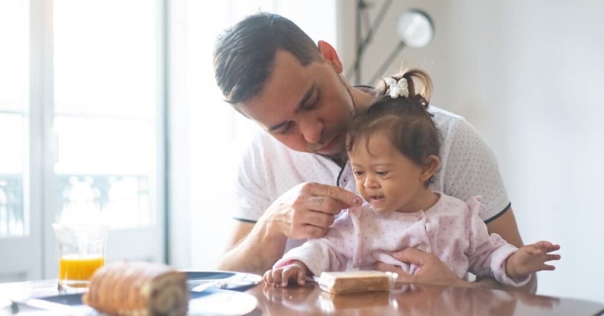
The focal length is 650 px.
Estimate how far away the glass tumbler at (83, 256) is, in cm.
103.5
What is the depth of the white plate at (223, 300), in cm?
89.2
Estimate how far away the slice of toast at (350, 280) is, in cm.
102.1
